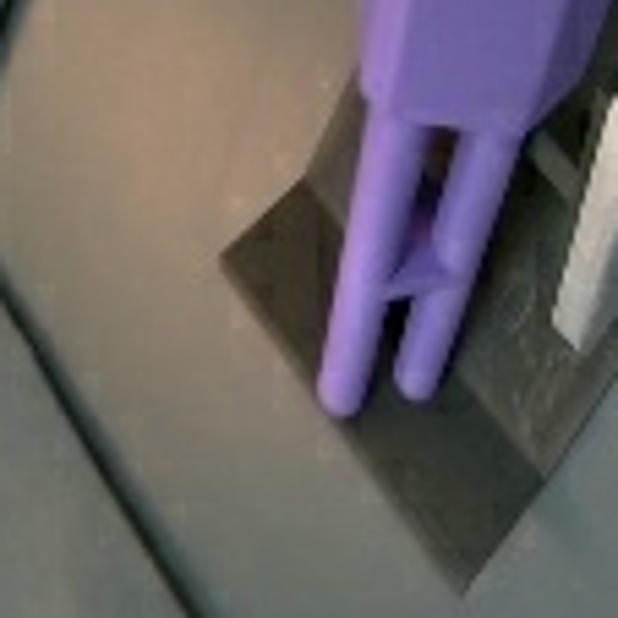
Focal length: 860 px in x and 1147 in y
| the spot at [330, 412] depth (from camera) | 28.1 cm |
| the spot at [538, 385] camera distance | 27.5 cm |
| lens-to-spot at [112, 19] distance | 37.4 cm |
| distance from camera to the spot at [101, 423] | 40.2 cm |
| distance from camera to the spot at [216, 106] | 34.7 cm |
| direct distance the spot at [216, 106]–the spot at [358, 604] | 15.8 cm |
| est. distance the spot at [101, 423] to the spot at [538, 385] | 21.4 cm |
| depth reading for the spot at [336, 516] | 33.4 cm |
